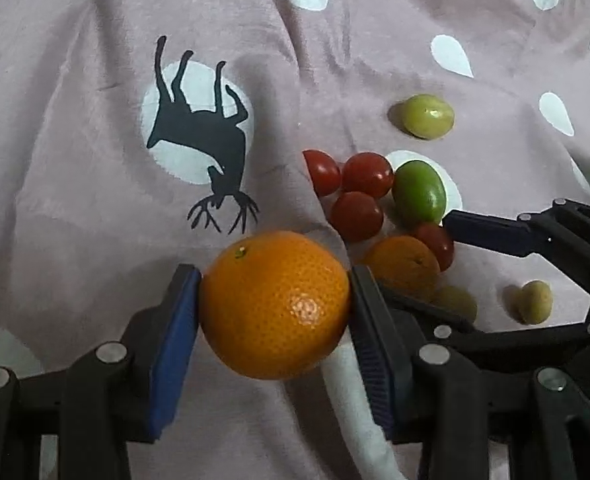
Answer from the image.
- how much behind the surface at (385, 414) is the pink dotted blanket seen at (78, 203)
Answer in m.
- 0.088 meters
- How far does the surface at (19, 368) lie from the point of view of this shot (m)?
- 0.121 meters
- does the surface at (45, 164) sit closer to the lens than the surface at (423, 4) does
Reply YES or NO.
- YES
